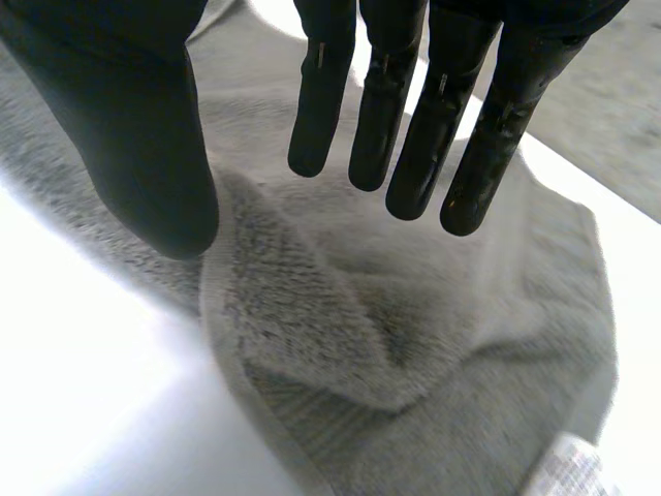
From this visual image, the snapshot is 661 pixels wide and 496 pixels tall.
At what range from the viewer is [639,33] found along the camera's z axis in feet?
1.537

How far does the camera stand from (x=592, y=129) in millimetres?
524

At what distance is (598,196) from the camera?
1.634 ft

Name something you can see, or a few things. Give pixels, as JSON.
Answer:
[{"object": "white label", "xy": [563, 465]}, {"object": "towel", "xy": [413, 341]}]

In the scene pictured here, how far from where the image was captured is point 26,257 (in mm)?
304

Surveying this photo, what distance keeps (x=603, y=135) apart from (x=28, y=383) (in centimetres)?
64.9

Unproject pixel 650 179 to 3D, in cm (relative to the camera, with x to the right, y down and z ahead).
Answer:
(39.9, -8.1, 49.7)

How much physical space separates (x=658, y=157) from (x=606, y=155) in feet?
0.173

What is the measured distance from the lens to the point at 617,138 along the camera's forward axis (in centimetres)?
50.9

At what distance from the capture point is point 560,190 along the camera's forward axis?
0.479 m

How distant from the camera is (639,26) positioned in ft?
1.534

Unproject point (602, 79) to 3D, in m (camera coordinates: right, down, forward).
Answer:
(0.344, -0.207, 0.503)

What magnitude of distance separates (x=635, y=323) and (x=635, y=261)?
2.94 inches

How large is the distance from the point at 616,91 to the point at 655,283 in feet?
0.805

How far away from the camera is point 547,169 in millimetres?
505
